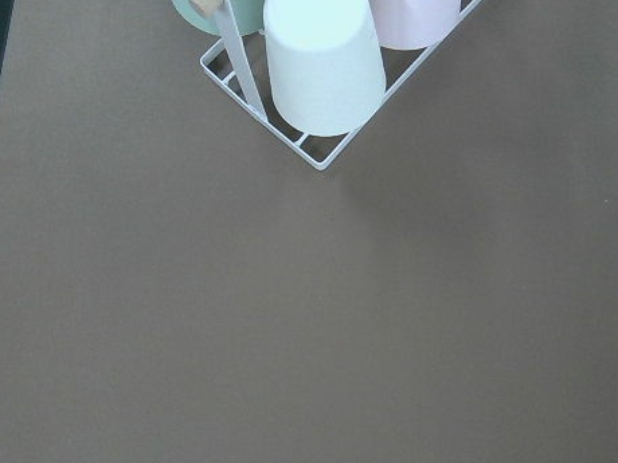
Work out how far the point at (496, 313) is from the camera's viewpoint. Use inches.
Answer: ~17.7 in.
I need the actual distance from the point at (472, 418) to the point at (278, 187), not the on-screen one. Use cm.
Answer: ~21.9 cm.
